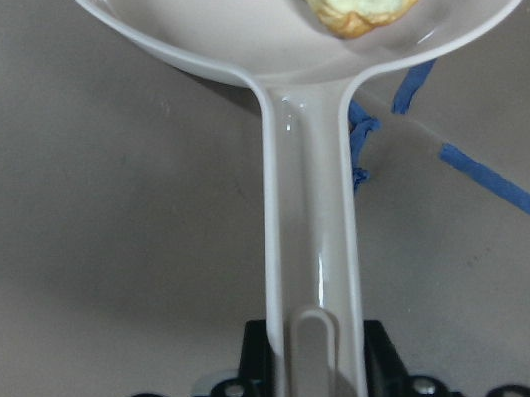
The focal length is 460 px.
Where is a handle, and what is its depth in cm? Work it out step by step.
Pixel: (315, 317)
Endpoints: (266, 256), (356, 252)
Apparent size = √((356 − 266)² + (256 − 252)²) = 90 px
Actual size ≈ 2.8 cm
Distance = focal length × actual size ÷ apparent size = 460 × 2.8 ÷ 90 = 14.3 cm
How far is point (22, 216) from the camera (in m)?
0.214
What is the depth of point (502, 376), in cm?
24.0
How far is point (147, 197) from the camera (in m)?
0.221
